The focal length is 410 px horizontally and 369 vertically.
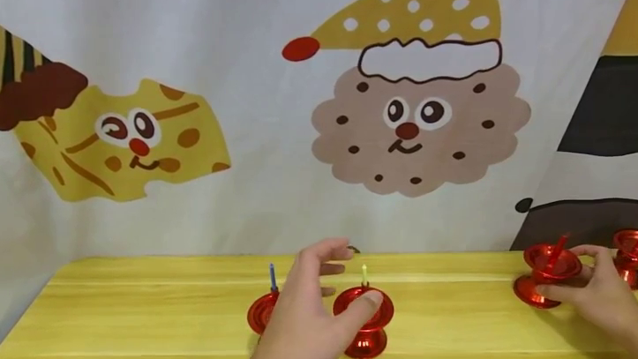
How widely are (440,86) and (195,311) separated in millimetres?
463

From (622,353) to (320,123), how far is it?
0.504 metres

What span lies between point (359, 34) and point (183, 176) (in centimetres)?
30.9

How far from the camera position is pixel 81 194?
1.953ft

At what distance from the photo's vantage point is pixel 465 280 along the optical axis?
24.38 inches

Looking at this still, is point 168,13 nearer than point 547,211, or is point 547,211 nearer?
point 168,13

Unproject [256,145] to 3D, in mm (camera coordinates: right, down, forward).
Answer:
(-79, -48, 542)

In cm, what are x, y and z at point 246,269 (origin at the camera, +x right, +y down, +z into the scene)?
(-11.7, 16.3, 66.5)

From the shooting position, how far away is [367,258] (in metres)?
0.661

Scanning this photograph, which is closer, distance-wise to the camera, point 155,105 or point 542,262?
point 155,105

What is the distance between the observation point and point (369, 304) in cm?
33.7

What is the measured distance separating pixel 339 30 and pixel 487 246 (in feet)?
1.504

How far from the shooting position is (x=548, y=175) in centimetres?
57.5

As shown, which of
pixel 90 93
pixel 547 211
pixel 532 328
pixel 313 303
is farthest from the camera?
pixel 547 211

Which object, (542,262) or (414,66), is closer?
(414,66)

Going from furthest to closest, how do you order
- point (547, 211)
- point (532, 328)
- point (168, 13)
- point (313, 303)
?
point (547, 211), point (532, 328), point (168, 13), point (313, 303)

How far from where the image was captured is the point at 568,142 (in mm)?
540

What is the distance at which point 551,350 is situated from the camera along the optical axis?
0.505m

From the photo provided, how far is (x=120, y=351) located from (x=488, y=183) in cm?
55.9

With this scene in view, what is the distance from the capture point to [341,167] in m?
0.566

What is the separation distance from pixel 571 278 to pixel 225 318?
1.579 feet

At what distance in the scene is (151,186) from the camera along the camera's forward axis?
0.590 metres

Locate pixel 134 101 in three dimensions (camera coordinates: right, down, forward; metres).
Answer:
(-0.214, -0.099, 0.502)
